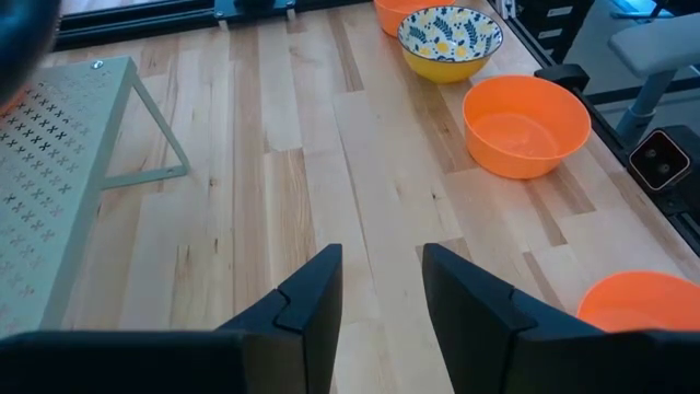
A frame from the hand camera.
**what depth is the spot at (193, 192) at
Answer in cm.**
I'd estimate 37.1 cm.

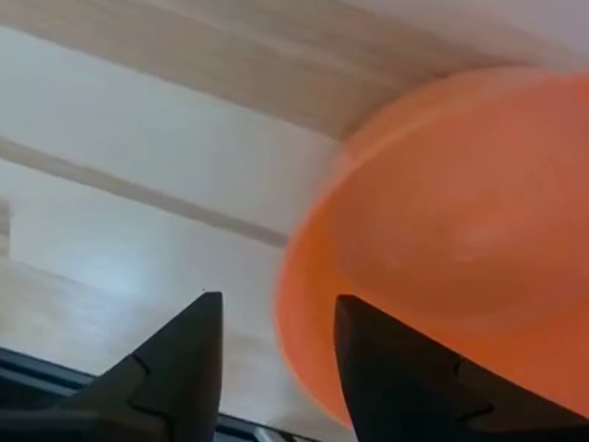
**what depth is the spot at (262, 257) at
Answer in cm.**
I'd estimate 17.1 cm.

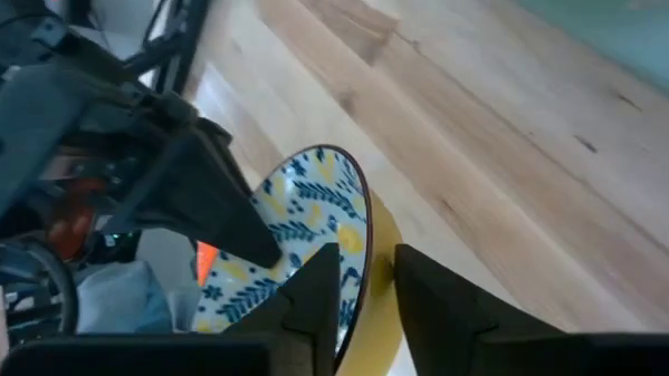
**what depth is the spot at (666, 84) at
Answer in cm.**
I'd estimate 17.3 cm.

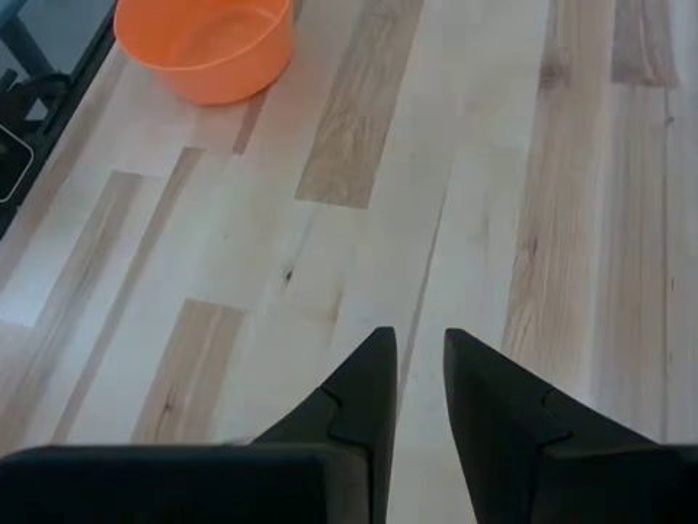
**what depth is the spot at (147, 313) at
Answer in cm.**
I'd estimate 27.4 cm.

